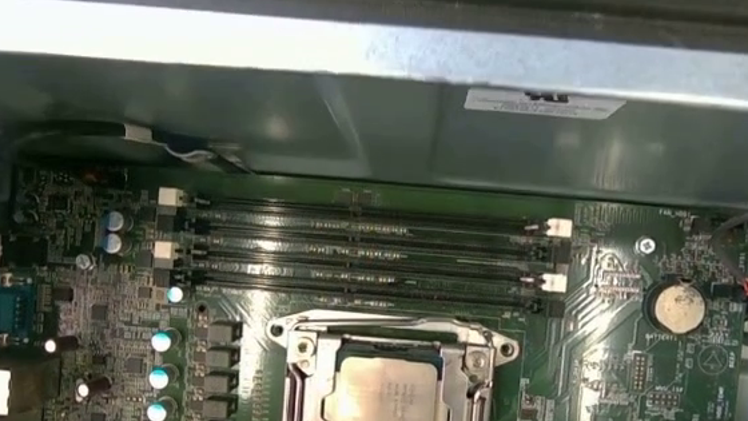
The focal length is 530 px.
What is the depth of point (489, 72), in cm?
6.7
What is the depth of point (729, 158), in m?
0.136
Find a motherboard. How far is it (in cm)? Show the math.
Pixel: (251, 334)
Edges: (56, 378), (736, 378)
Apparent span = 736 - 56 = 680 px
Actual span ≈ 28.7 cm
Depth = focal length × actual span / apparent span = 530 × 28.7 / 680 = 22.4 cm
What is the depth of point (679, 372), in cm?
21.9
